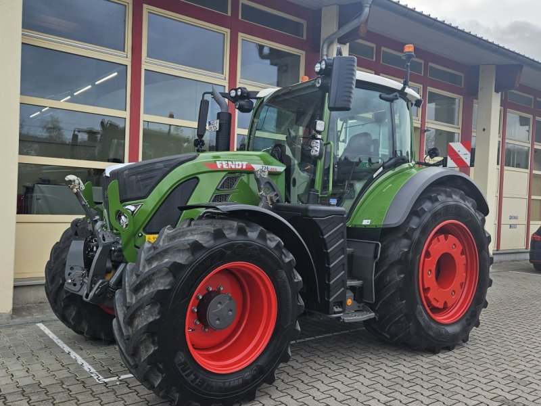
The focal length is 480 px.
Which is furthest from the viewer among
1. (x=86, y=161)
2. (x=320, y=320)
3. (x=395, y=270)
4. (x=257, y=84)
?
(x=257, y=84)

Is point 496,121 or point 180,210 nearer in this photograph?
point 180,210

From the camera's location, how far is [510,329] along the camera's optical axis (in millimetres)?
5273

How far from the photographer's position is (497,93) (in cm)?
1133

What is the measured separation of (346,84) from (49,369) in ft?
10.3

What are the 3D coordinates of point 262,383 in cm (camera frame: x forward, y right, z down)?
(312, -6, 118)

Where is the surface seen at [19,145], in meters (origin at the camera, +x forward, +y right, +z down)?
(6.10, -3.20, -0.73)

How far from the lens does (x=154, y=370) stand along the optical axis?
2.71 m

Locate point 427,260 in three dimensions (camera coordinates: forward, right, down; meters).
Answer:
(4.26, 1.40, 0.52)

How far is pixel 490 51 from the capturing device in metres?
10.2

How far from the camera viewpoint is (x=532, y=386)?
3498 mm

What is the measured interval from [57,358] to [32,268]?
98.2 inches

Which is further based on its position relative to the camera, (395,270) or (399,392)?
(395,270)

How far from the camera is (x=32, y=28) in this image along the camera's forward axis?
611 cm

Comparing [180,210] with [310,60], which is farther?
[310,60]

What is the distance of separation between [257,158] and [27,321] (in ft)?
10.9

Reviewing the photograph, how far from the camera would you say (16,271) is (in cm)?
593

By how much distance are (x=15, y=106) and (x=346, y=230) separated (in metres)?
3.92

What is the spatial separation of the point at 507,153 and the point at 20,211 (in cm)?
1212

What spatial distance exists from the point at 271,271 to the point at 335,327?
2.22 m

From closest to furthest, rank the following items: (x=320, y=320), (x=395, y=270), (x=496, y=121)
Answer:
(x=395, y=270) < (x=320, y=320) < (x=496, y=121)

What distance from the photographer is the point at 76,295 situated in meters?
4.11

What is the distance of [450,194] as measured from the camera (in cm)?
452
